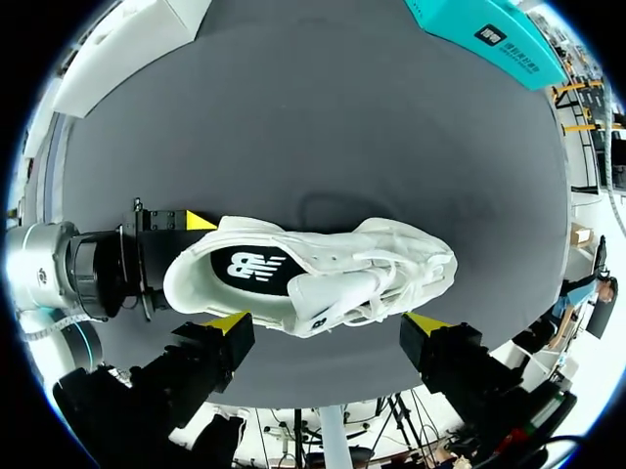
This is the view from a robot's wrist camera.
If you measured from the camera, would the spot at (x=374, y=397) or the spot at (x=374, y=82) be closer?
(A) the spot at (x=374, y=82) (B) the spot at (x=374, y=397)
A
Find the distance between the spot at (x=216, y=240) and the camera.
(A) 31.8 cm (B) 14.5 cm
B
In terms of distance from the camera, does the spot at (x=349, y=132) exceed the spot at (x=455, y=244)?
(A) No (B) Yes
A
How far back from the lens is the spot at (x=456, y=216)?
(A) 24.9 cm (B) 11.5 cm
A
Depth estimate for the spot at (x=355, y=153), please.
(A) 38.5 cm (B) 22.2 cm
B
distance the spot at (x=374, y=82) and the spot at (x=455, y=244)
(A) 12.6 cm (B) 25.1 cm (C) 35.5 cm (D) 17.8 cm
B
